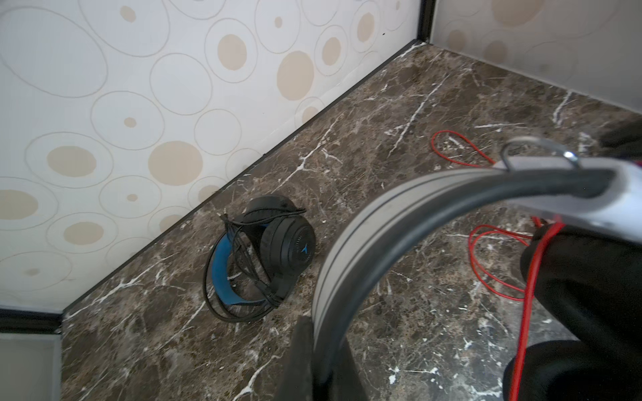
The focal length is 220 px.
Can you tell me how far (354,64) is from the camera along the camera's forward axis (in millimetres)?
620

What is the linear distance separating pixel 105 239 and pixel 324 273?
2.062 feet

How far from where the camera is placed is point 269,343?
0.367 metres

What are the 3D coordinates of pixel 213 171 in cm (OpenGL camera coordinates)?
(-26.1, 6.8, -55.8)

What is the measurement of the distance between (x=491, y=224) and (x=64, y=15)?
67.9cm

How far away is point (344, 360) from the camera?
65mm

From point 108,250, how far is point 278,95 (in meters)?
0.516

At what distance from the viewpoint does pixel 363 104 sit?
57.9 centimetres

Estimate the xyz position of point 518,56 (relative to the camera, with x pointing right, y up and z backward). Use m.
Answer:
(0.487, 0.326, -0.546)

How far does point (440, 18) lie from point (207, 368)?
0.950 metres

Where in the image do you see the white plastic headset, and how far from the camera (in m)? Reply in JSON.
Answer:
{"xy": [333, 250], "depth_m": 0.090}

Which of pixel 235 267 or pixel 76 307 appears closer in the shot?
pixel 235 267

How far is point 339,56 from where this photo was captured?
580mm

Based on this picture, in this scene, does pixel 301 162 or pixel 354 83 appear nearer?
pixel 301 162

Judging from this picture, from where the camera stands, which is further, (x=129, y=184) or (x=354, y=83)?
(x=354, y=83)

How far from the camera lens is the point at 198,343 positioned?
1.295 feet

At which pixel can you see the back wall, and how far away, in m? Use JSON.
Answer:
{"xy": [174, 104], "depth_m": 0.430}

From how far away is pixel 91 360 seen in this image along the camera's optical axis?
42.9cm

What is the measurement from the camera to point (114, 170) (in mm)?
435
